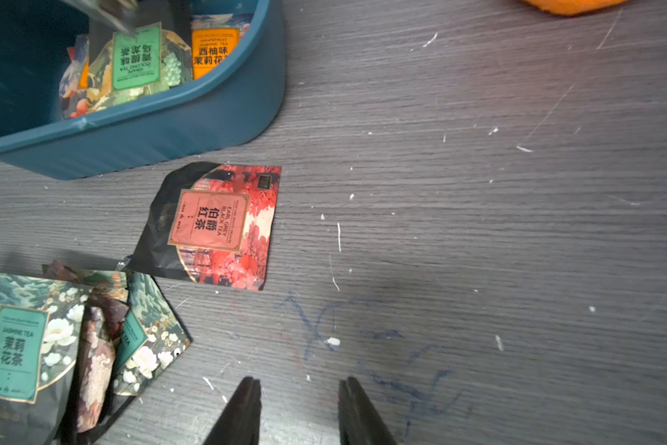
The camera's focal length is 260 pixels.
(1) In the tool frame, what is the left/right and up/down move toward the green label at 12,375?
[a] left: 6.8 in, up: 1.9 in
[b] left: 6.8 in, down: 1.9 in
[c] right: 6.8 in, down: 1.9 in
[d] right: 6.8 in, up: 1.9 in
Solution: [b]
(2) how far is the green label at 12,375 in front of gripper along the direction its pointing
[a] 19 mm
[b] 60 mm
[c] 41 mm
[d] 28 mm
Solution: [c]
